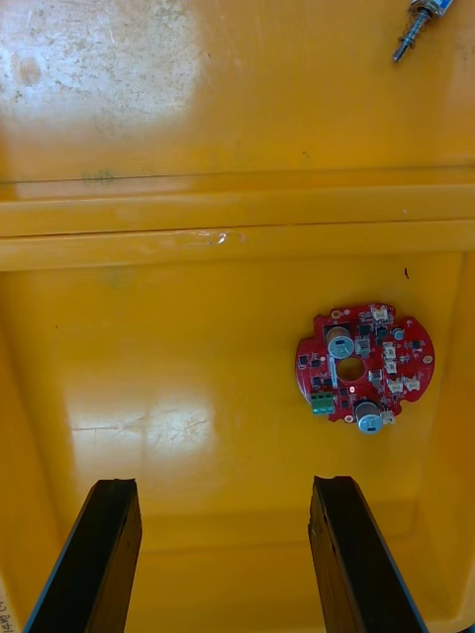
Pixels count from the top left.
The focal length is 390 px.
Moving the bare yellow bin located at column 167, row 223 horizontally to reach the circuit board located at column 345, row 359: right or left? right
Is the circuit board located at column 345, row 359 less than 40 millimeters wide? nope
Would carrying the bare yellow bin located at column 167, row 223 to the circuit board located at column 345, row 359 move it farther from the camera or closer to the camera? farther
